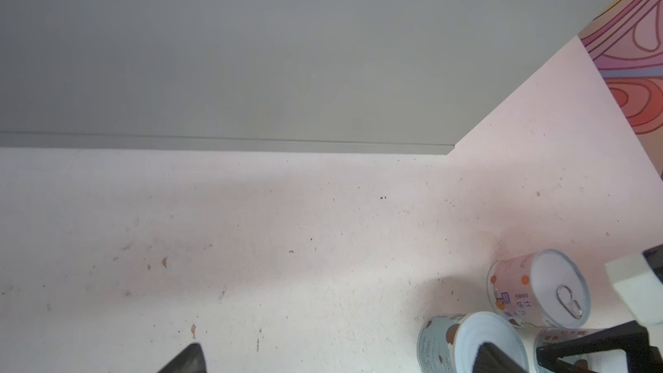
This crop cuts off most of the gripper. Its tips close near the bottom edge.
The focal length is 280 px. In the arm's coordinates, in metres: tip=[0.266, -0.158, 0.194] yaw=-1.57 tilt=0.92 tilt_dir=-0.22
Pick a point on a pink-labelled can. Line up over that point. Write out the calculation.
Pink-labelled can: pixel (537, 288)
Going straight down, the gripper lands at: (281, 346)
Offset right in the image ~ 0.245 m
Offset up in the image ~ 0.047 m
Image right, in the arm's axes = (cos(yaw), sin(yaw)) = (cos(-1.57), sin(-1.57)) = (0.001, -1.000)
Image up, in the arm's axes = (-sin(yaw), cos(yaw)) = (1.000, 0.001)
Move = offset right * image right + offset up * image up = 0.245 * (0.001, -1.000) + 0.047 * (1.000, 0.001) = (0.047, -0.245) m
Goal = tip + move = (0.266, -0.158) + (0.047, -0.245) = (0.313, -0.403) m
Length of the move = sqrt(0.047**2 + (-0.245)**2) = 0.249 m
Lined up before moving (within 0.02 m)? 0.249 >= 0.02, so no
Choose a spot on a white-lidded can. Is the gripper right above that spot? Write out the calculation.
White-lidded can: pixel (451, 336)
Going straight down, the gripper lands at: (281, 346)
Offset right in the image ~ 0.141 m
Offset up in the image ~ 0.006 m
Image right, in the arm's axes = (cos(yaw), sin(yaw)) = (cos(-1.57), sin(-1.57)) = (0.001, -1.000)
Image up, in the arm's axes = (-sin(yaw), cos(yaw)) = (1.000, 0.001)
Move = offset right * image right + offset up * image up = 0.141 * (0.001, -1.000) + 0.006 * (1.000, 0.001) = (0.006, -0.141) m
Goal = tip + move = (0.266, -0.158) + (0.006, -0.141) = (0.272, -0.299) m
Length of the move = sqrt(0.006**2 + (-0.141)**2) = 0.141 m
Lined up (within 0.02 m)? 0.141 >= 0.02, so no
